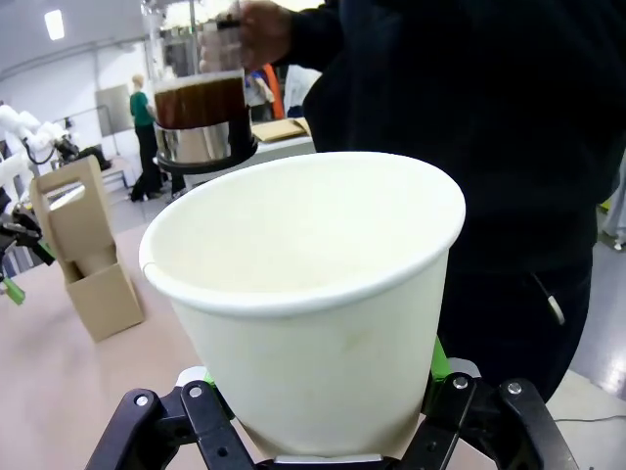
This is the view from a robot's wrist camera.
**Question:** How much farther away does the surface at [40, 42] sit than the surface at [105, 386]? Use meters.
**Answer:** 3.07 metres

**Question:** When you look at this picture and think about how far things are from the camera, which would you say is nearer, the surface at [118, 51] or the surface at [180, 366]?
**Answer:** the surface at [180, 366]

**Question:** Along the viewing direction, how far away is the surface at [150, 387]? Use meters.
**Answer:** 0.33 metres

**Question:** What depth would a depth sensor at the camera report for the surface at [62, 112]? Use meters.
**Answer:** 4.62 metres

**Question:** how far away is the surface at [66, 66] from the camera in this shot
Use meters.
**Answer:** 4.39 metres

